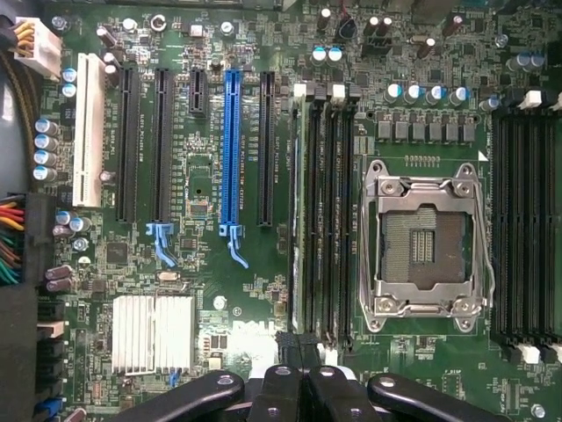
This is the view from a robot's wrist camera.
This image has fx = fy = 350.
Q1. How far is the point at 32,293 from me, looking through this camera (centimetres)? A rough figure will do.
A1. 18 centimetres

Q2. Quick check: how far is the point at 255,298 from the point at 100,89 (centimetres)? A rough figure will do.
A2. 15 centimetres

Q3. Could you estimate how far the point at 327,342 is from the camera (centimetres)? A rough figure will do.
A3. 20 centimetres

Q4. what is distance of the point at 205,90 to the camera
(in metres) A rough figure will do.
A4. 0.21 metres

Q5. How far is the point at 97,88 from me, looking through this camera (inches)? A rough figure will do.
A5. 8 inches

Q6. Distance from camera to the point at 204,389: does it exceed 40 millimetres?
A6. yes

